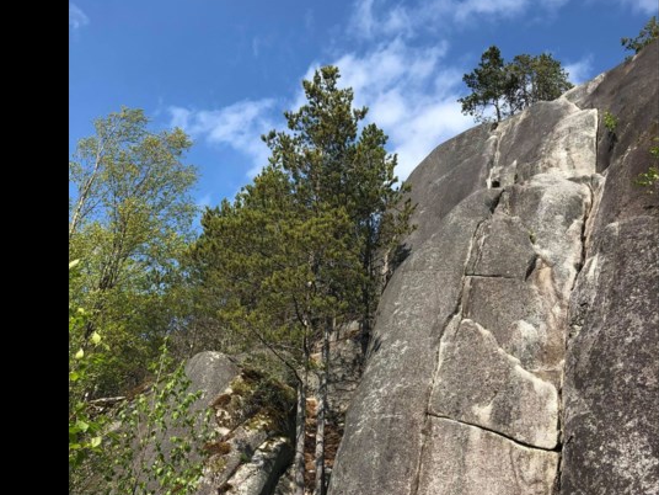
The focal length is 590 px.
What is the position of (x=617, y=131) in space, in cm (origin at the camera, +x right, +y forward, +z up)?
(1050, 2105, 423)

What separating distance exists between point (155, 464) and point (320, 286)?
43.4 ft

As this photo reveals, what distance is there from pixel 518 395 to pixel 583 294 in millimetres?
3303

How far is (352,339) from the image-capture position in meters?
24.0

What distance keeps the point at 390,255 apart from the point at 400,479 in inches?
371

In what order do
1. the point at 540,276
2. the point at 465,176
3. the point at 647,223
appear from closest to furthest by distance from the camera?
the point at 647,223
the point at 540,276
the point at 465,176

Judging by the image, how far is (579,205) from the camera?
64.0 ft

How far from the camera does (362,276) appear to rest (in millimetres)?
19868

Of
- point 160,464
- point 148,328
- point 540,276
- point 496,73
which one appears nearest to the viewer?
point 160,464

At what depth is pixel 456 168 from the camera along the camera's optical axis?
95.3 ft

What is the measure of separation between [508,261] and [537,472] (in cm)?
657

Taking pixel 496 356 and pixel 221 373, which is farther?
pixel 221 373

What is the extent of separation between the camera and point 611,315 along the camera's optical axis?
44.6 ft

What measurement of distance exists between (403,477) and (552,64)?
34043mm

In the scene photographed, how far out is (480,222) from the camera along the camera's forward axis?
782 inches

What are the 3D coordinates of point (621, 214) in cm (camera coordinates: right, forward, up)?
(857, 1693, 96)

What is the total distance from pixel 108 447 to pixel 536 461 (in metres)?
10.9

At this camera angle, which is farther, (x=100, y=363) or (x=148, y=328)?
(x=148, y=328)

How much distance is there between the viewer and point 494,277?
59.0 ft

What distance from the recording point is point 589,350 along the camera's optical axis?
13.7 meters

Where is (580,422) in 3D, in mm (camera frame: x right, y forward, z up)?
(5637, 12949, -3931)

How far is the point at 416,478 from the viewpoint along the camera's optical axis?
14755 millimetres

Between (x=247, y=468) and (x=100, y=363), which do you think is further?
(x=247, y=468)
